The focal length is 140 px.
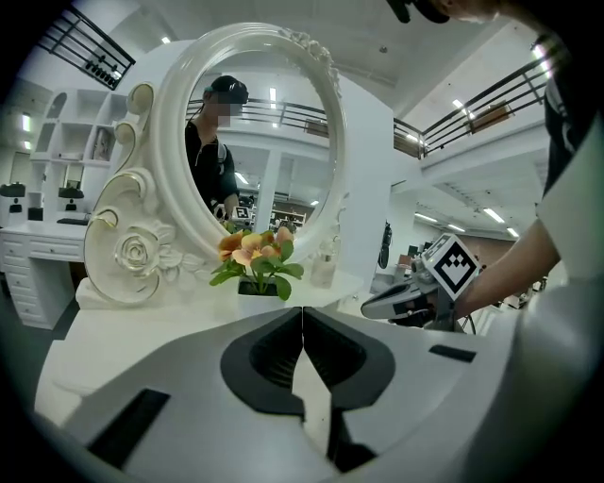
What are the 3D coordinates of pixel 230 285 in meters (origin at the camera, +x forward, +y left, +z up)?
(0.249, 0.132, -0.088)

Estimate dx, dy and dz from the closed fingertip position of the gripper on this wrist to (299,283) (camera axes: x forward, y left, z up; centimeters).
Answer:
(28.8, 0.9, -7.4)

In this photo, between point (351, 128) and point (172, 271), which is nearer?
point (172, 271)

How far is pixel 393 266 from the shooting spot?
3872 mm

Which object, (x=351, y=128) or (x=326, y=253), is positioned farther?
(x=351, y=128)

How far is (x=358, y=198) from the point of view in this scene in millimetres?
670

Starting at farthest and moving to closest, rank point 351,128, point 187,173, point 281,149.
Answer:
point 281,149, point 351,128, point 187,173

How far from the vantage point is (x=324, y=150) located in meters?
2.58

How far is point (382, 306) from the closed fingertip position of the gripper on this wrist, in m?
0.16

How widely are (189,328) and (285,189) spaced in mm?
2866

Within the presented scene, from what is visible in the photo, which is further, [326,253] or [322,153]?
[322,153]

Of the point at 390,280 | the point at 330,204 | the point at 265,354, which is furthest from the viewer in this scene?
the point at 390,280

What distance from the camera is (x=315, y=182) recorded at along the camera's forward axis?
2792 millimetres

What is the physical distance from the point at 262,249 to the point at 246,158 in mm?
3061

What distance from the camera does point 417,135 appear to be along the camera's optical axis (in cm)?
226.9

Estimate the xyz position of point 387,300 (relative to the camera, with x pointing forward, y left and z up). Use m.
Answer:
(0.198, -0.140, -0.098)

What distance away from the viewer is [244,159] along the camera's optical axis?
8.401 feet

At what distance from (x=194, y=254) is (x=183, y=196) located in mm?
91

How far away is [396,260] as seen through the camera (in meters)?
3.84

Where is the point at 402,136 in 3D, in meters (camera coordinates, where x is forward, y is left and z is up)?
(2.325, -2.248, 2.266)

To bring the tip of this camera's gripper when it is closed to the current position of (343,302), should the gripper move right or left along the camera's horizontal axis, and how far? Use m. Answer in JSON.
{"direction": "right", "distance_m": 0.132}

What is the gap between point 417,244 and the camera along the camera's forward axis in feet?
12.45

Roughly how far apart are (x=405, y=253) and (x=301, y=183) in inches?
146.31

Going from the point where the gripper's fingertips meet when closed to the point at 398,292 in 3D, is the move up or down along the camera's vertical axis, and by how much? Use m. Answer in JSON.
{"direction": "down", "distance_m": 0.037}

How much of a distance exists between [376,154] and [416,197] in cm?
428.8

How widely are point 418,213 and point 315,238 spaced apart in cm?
502.1

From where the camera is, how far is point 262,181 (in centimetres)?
270.0
